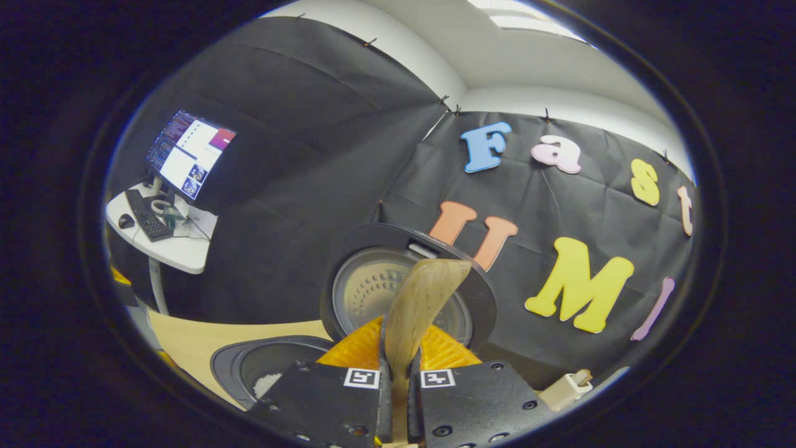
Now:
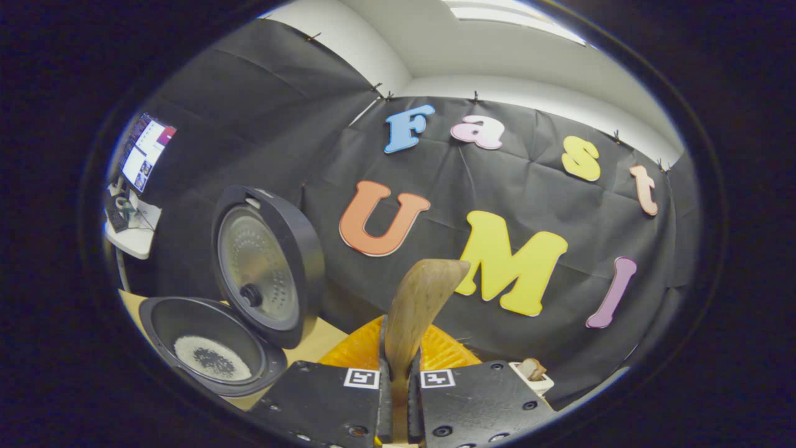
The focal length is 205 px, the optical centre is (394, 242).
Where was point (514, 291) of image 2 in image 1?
[587, 312]
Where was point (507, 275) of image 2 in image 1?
[584, 298]
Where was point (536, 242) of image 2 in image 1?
[610, 267]
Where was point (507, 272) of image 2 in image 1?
[584, 295]
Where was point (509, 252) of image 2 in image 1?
[588, 276]
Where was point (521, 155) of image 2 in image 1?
[598, 179]
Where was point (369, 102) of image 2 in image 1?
[439, 116]
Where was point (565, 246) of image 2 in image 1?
[632, 270]
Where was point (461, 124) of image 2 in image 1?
[540, 145]
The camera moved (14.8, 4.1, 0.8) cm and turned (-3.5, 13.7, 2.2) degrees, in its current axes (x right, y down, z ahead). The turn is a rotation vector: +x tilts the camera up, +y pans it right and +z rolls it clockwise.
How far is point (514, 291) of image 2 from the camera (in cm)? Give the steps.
Same point in image 1: (587, 312)
Lens distortion: too large to triangulate
Estimated depth ≈ 51.5 cm
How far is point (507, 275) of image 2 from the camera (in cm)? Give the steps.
Same point in image 1: (584, 298)
Lens distortion: too large to triangulate
Estimated depth ≈ 53.7 cm
